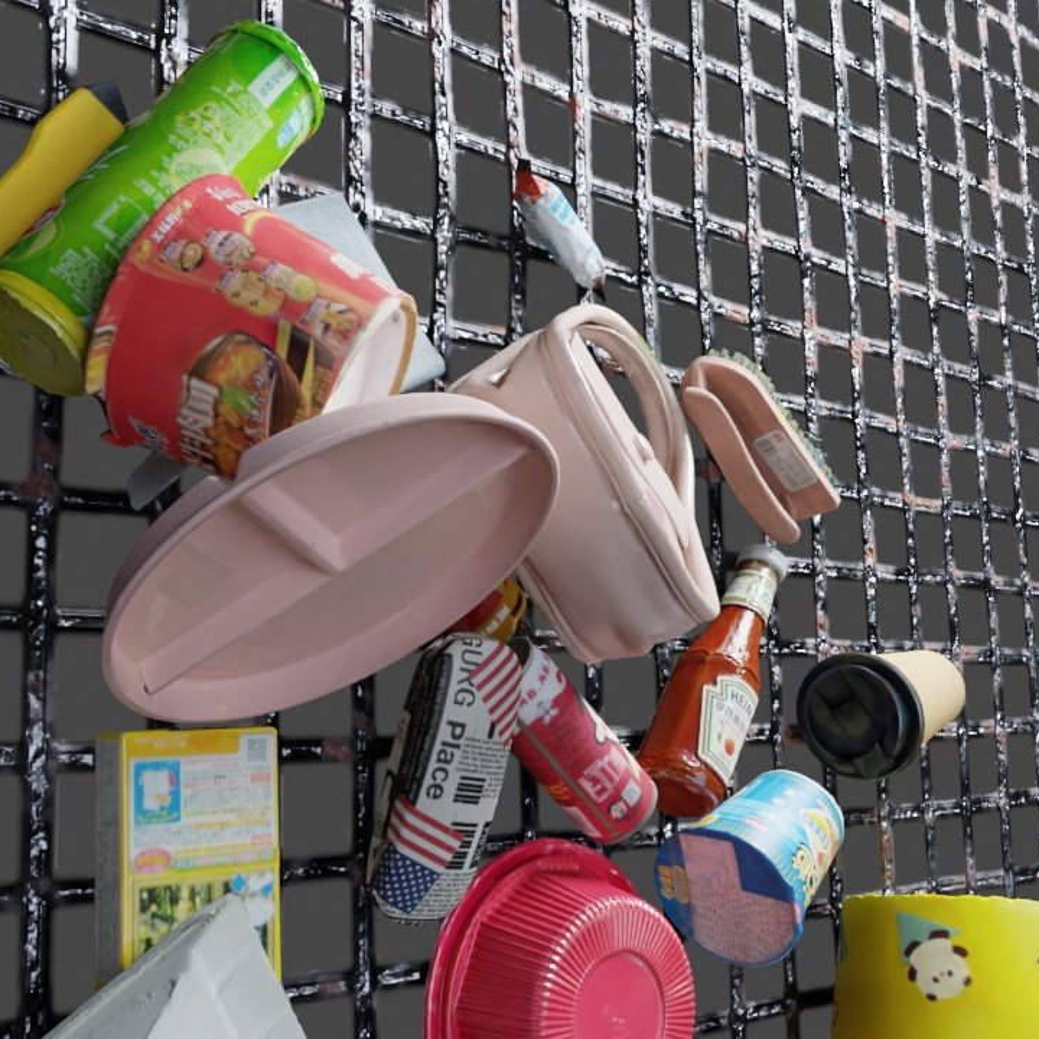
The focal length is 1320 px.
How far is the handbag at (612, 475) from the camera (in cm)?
81.0
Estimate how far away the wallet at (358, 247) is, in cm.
72.0
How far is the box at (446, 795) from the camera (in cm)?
72.2
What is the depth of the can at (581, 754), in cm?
78.6
